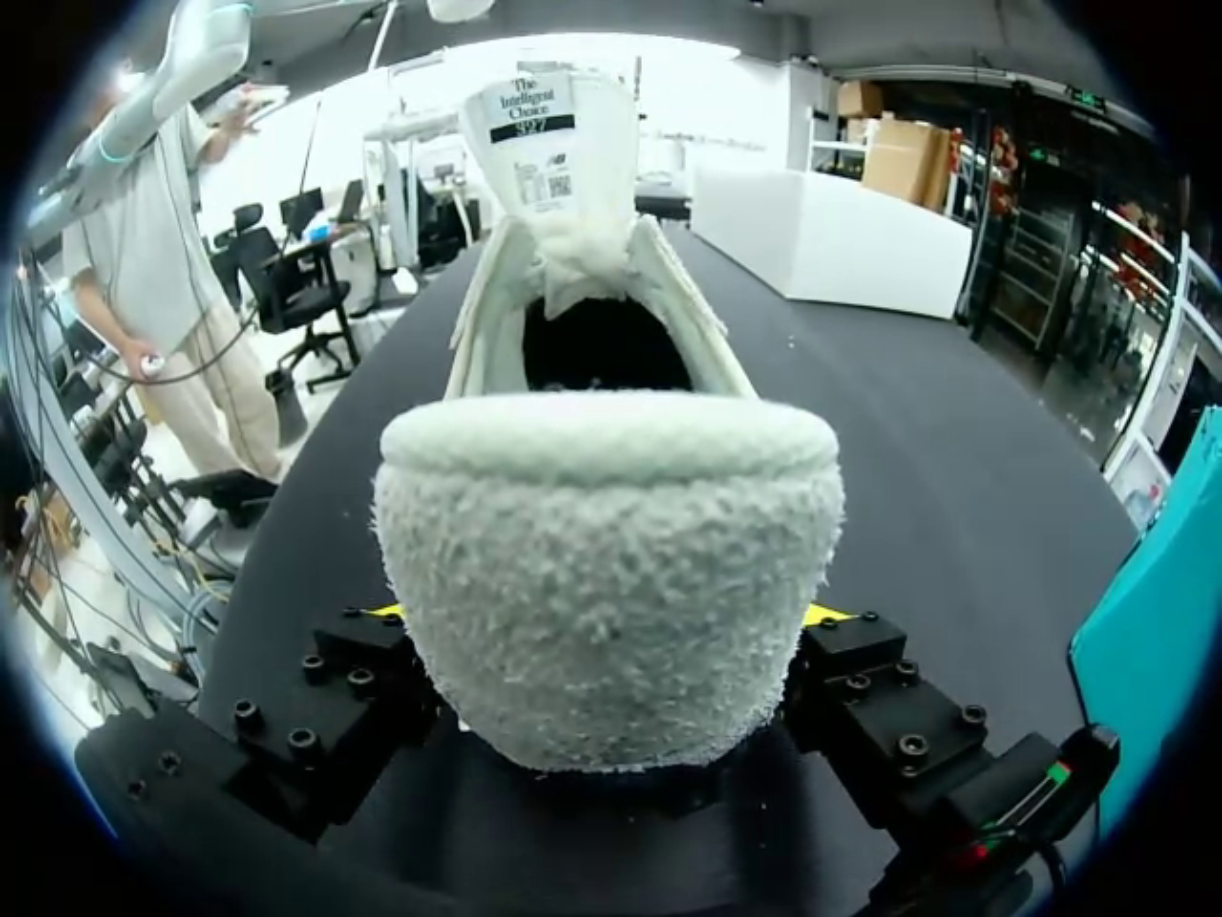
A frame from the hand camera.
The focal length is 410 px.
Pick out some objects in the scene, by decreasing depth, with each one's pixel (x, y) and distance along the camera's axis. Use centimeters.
white box: [354, 262], 188.9 cm
black computer monitor: [350, 209], 142.7 cm
white box: [810, 235], 33.7 cm

